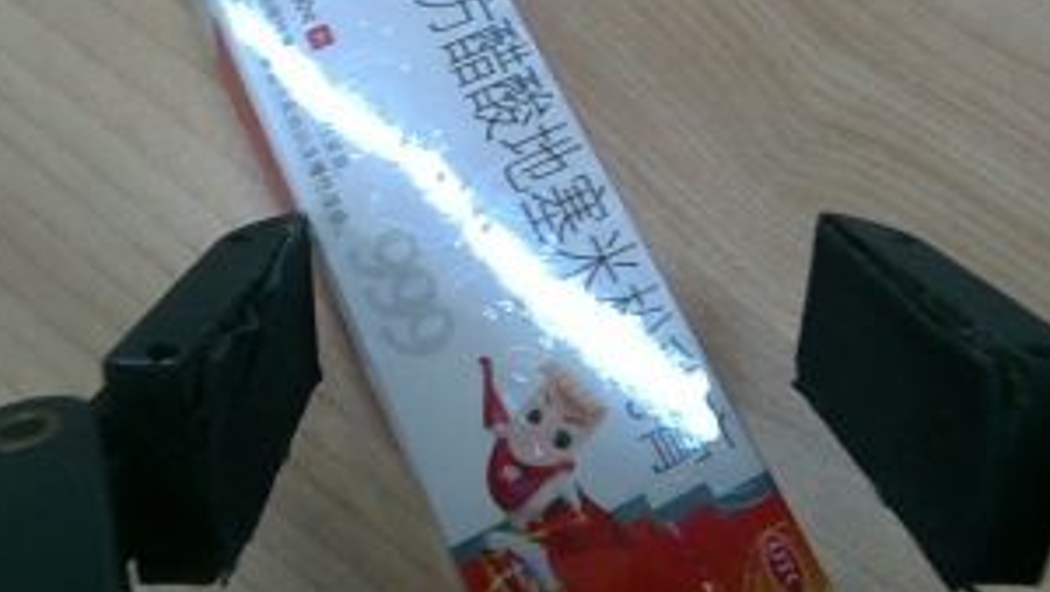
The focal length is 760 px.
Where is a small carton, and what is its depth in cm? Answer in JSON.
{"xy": [617, 523], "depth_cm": 9.1}
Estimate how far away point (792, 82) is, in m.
0.14
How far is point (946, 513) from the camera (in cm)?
7.1
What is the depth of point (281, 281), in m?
0.08
